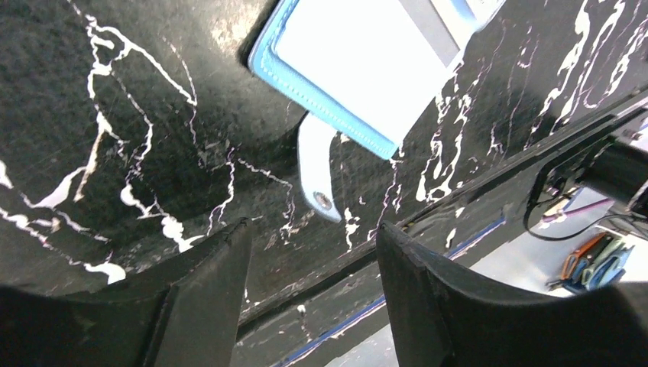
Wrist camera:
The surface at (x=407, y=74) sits 0.163 m from the camera.
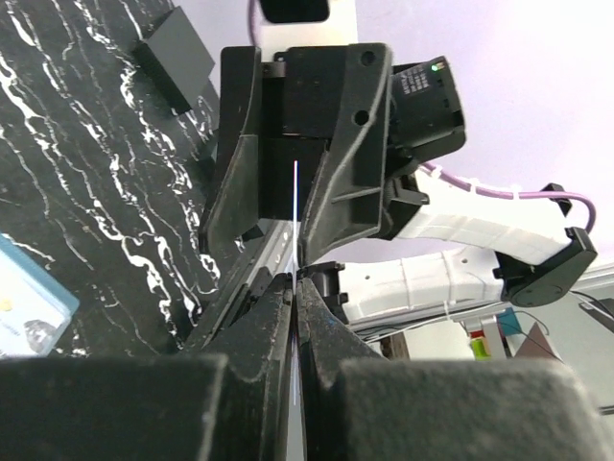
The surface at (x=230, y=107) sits 0.222 m from the camera.
